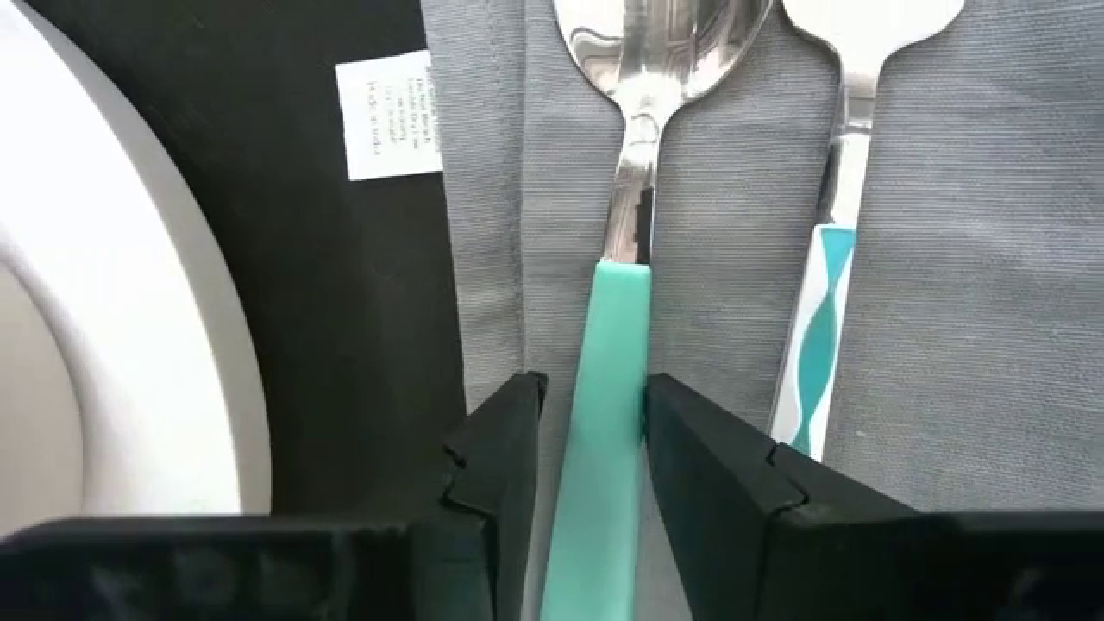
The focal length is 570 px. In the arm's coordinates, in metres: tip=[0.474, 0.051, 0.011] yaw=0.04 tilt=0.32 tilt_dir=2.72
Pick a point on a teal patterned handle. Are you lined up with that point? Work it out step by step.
Teal patterned handle: at (802, 399)
Spot straight below the gripper: (602, 406)
Gap right in the image ~ 0.036 m
Gap up in the image ~ 0.004 m
Image right, in the arm's axes = (cos(yaw), sin(yaw)) = (cos(0.04), sin(0.04)) = (0.999, 0.040)
Image up, in the arm's axes = (-sin(yaw), cos(yaw)) = (-0.040, 0.999)
Move = gap right * image right + gap up * image up = 0.036 * (0.999, 0.040) + 0.004 * (-0.040, 0.999) = (0.036, 0.005) m
Goal = tip + move = (0.474, 0.051) + (0.036, 0.005) = (0.510, 0.056) m
Distance to move = sqrt(0.036**2 + 0.005**2) = 0.036 m
Lined up (within 0.02 m)? 0.036 >= 0.02, so no
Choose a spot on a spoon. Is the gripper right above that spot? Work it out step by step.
Spoon: at (865, 28)
Spot straight below the gripper: (602, 406)
Gap right in the image ~ 0.041 m
Gap up in the image ~ 0.067 m
Image right, in the arm's axes = (cos(yaw), sin(yaw)) = (cos(0.04), sin(0.04)) = (0.999, 0.040)
Image up, in the arm's axes = (-sin(yaw), cos(yaw)) = (-0.040, 0.999)
Move = gap right * image right + gap up * image up = 0.041 * (0.999, 0.040) + 0.067 * (-0.040, 0.999) = (0.038, 0.069) m
Goal = tip + move = (0.474, 0.051) + (0.038, 0.069) = (0.512, 0.120) m
Distance to move = sqrt(0.038**2 + 0.069**2) = 0.079 m
Lined up (within 0.02 m)? 0.079 >= 0.02, so no
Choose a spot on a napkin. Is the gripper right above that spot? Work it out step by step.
Napkin: at (968, 421)
Spot straight below the gripper: (602, 406)
Gap right in the image ~ 0.067 m
Gap up in the image ~ -0.001 m
Image right, in the arm's axes = (cos(yaw), sin(yaw)) = (cos(0.04), sin(0.04)) = (0.999, 0.040)
Image up, in the arm's axes = (-sin(yaw), cos(yaw)) = (-0.040, 0.999)
Move = gap right * image right + gap up * image up = 0.067 * (0.999, 0.040) + (-0.001) * (-0.040, 0.999) = (0.067, 0.002) m
Goal = tip + move = (0.474, 0.051) + (0.067, 0.002) = (0.541, 0.053) m
Distance to move = sqrt(0.067**2 + 0.002**2) = 0.067 m
Lined up (within 0.02 m)? 0.067 >= 0.02, so no
